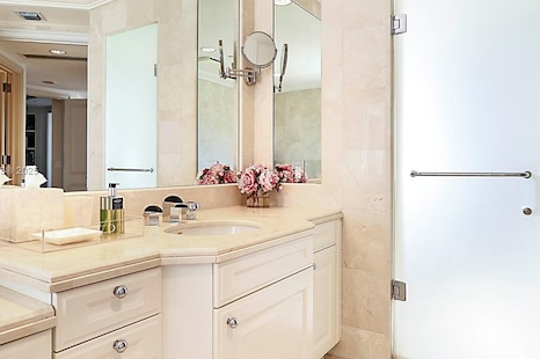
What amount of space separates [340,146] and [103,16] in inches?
48.9

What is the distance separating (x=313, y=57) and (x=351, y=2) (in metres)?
0.33

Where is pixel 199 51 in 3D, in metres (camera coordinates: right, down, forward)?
(-0.37, -0.68, 2.19)

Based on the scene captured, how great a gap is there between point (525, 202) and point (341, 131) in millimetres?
869

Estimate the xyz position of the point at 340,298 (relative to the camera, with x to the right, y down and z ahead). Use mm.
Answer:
(357, 605, 2146)

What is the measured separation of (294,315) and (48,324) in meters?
0.92

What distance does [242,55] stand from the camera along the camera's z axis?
7.84 feet

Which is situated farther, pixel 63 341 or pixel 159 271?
pixel 159 271

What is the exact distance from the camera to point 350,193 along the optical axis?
2129 millimetres

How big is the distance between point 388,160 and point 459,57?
56 cm

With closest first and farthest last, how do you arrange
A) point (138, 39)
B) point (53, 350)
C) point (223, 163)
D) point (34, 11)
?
point (53, 350) < point (34, 11) < point (138, 39) < point (223, 163)

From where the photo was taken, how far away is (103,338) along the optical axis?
1.01 m

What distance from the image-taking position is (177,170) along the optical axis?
2.05 meters

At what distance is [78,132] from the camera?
156 centimetres

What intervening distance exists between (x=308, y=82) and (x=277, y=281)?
122cm

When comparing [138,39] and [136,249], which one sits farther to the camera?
[138,39]

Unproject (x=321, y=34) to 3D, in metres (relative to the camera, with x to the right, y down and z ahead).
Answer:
(0.27, -0.78, 2.21)

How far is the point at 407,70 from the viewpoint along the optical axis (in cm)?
203

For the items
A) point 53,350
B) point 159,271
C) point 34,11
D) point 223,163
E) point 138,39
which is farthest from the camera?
point 223,163

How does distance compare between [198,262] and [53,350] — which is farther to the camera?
[198,262]

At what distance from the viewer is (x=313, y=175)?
2266 mm

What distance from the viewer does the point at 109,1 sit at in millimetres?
1622

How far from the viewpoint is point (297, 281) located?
1588 millimetres
